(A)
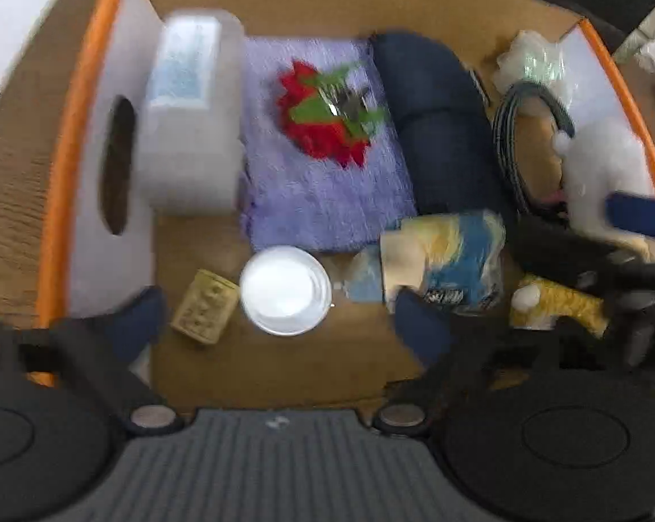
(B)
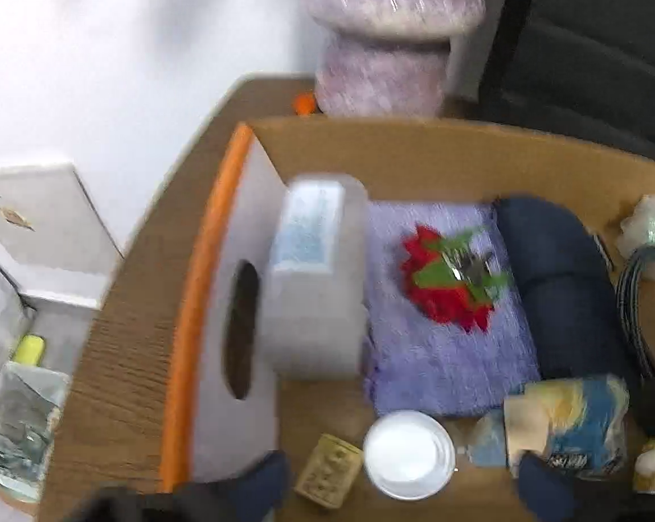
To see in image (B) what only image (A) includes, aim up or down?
Down
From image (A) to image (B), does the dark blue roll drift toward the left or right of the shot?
Right
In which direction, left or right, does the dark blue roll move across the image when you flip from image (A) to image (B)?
Right
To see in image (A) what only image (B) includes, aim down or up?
Up
